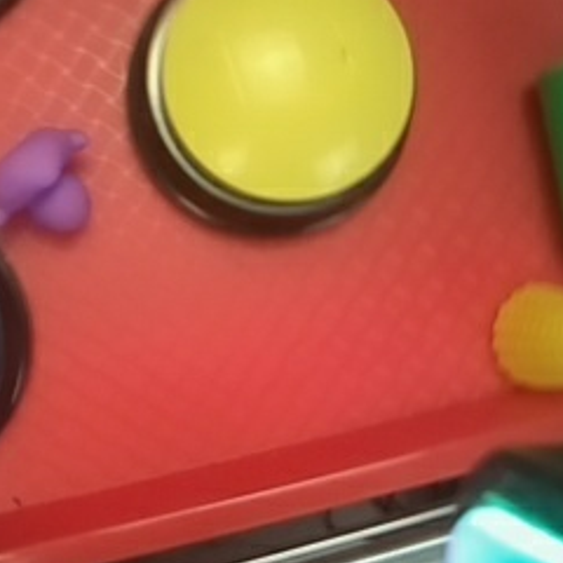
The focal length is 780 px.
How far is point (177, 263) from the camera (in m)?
0.242
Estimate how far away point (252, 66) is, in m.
0.209
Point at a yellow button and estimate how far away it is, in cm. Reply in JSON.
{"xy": [285, 52], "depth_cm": 20.9}
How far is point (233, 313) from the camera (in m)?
0.243
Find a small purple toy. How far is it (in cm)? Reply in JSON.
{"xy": [34, 181], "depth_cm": 21.0}
